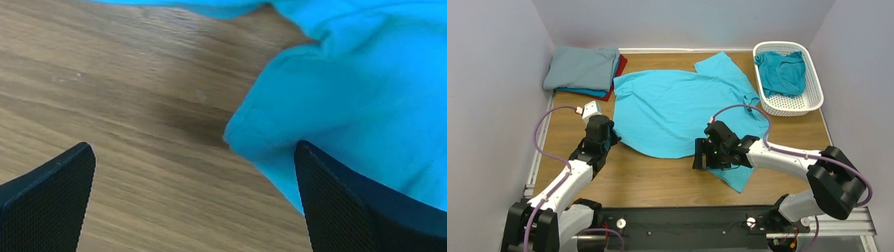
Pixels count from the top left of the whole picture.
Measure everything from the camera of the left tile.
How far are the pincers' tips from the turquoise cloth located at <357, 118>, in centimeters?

6.1 centimetres.

